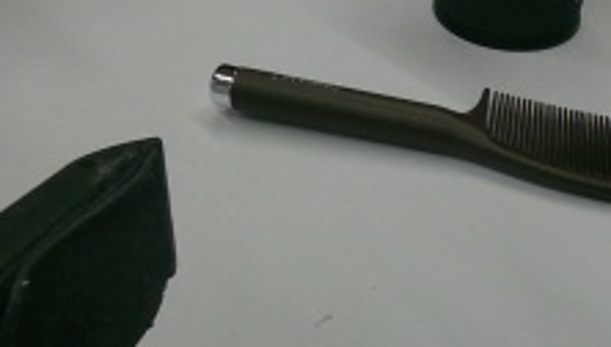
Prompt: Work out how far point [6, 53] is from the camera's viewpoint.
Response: 31.8 centimeters

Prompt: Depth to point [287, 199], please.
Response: 23.4 centimeters

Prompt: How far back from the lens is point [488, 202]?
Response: 22.5 centimeters

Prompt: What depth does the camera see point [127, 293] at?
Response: 8.0 centimeters

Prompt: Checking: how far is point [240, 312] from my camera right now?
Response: 20.0 centimeters

